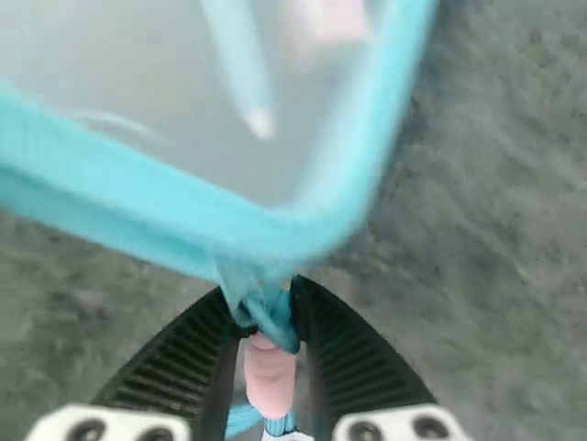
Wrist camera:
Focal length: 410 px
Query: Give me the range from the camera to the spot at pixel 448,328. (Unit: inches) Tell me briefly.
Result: It's about 6.3 inches away.
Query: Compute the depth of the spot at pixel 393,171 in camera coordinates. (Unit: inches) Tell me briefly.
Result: The spot at pixel 393,171 sits about 6.1 inches away.
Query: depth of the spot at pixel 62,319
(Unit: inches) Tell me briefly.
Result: Estimated at 6.2 inches.
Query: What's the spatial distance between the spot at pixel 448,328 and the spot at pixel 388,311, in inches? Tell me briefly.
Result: Straight line: 1.0 inches.
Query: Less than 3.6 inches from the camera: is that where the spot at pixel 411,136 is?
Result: no
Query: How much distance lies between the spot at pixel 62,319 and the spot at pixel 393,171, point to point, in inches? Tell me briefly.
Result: They're about 5.4 inches apart.
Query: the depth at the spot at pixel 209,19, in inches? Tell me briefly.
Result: 5.9 inches, roughly.
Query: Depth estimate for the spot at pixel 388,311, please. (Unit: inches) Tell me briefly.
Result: The spot at pixel 388,311 sits about 6.3 inches away.
